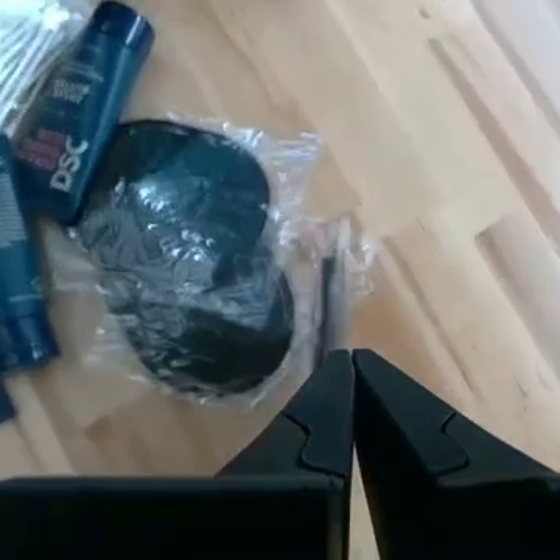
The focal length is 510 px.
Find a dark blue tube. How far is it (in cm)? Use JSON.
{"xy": [73, 114], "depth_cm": 21.9}
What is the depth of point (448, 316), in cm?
26.0
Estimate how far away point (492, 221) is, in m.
0.28
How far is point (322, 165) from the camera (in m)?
0.26
